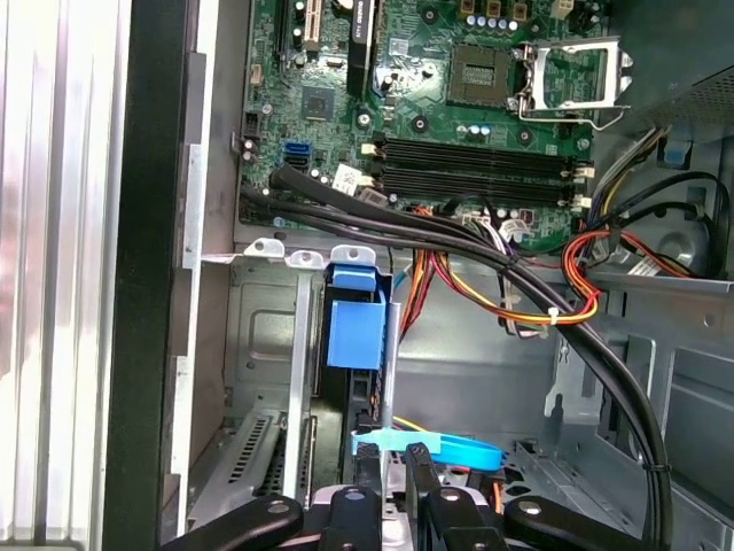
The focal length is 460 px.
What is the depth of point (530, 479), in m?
0.298
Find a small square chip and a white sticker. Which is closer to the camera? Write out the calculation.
Small square chip: pixel (317, 100), depth ≈ 30.9 cm
White sticker: pixel (348, 177), depth ≈ 24.6 cm
Comparison: 24.6 < 30.9
Answer: white sticker
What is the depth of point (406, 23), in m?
0.312
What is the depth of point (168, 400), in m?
0.162
